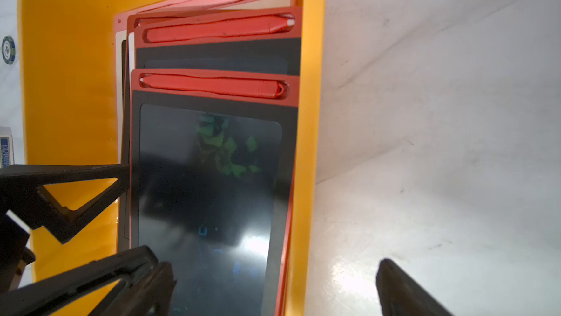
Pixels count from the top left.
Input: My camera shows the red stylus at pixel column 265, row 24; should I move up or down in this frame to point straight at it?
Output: up
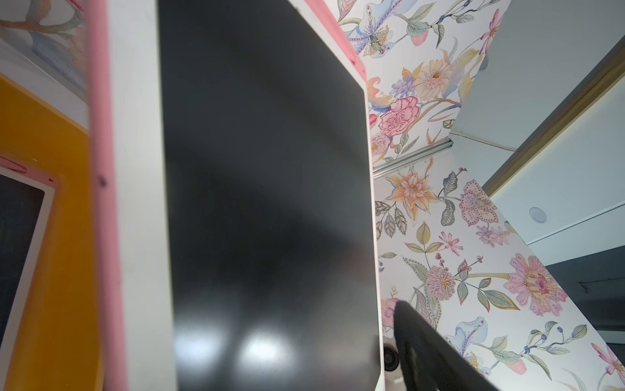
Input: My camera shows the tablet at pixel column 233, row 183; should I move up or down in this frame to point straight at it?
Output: up
